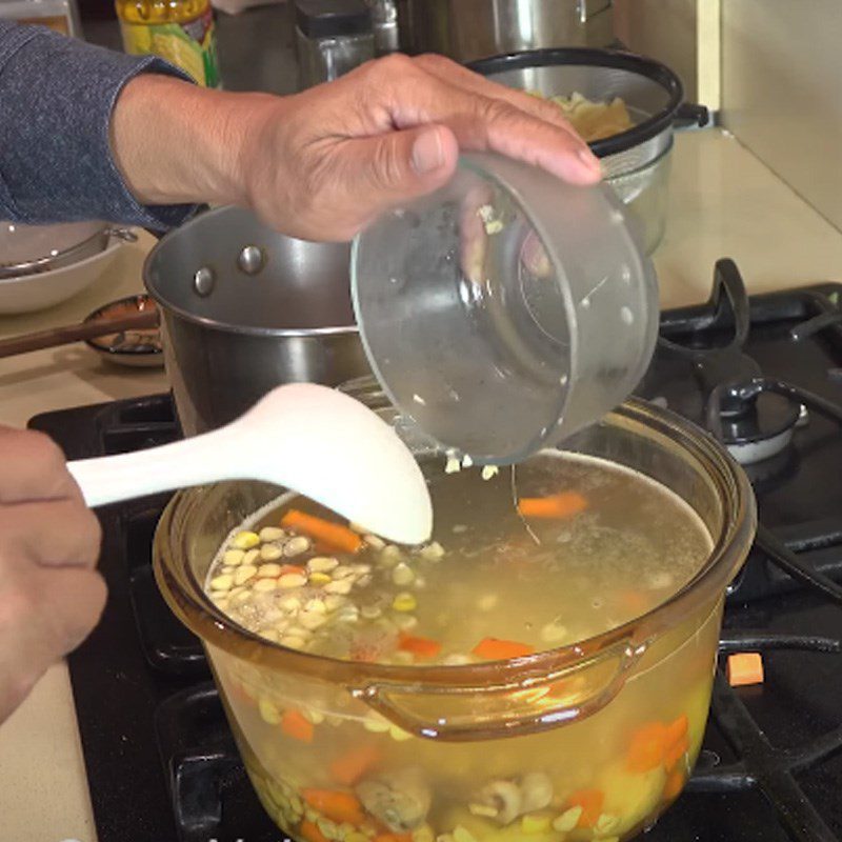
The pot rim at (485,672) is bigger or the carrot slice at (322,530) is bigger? pot rim
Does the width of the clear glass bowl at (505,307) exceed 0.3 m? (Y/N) N
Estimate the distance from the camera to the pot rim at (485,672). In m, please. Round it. 0.87
